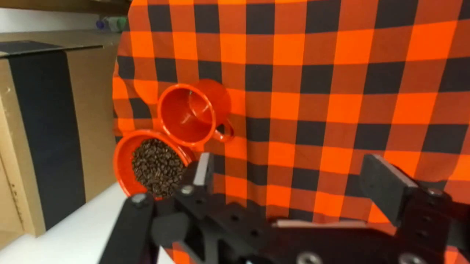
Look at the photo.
Prompt: Does a 6.5 centimetres opening suffice to grasp the red mug across its width?
Response: no

Prompt: the cardboard box or the red mug nearer to camera
Response: the red mug

Prompt: Calculate the distance from the cardboard box near column 91, row 121 to the red mug near column 216, row 99. Report lengths in centimeters. Round it. Write numbers in words.
Response: thirty-eight centimetres

